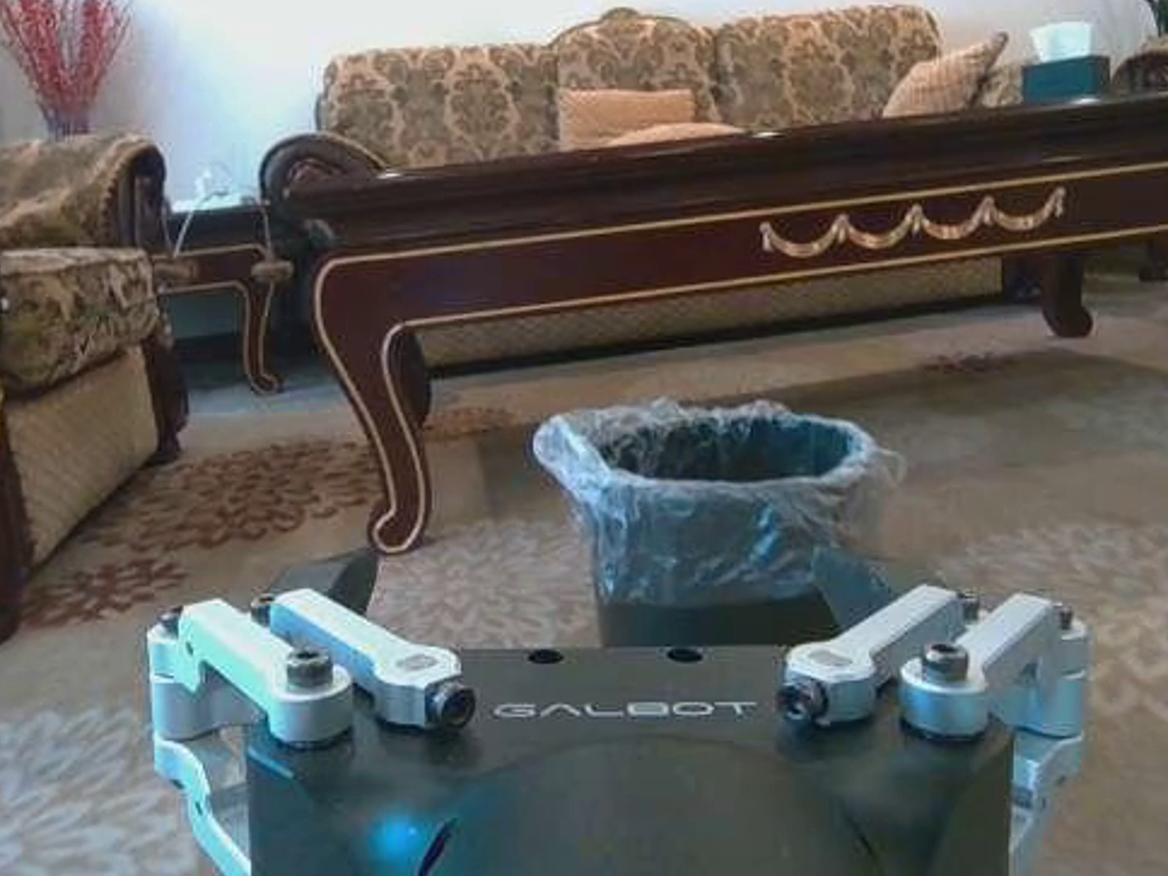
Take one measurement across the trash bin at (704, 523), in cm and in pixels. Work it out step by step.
Physical size: about 20.4 cm
Edge pixels: (580, 523), (877, 523)
Size in pixels = 877 - 580 = 297 px
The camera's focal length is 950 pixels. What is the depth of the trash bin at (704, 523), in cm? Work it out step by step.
Depth = focal length * physical size / size in pixels = 950 * 20.4 / 297 = 65.3 cm
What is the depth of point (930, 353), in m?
2.185
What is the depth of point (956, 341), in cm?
227.0
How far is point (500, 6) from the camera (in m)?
3.281
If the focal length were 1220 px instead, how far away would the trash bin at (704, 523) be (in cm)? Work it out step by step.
Depth = focal length * physical size / size in pixels = 1220 * 20.4 / 297 = 83.8 cm
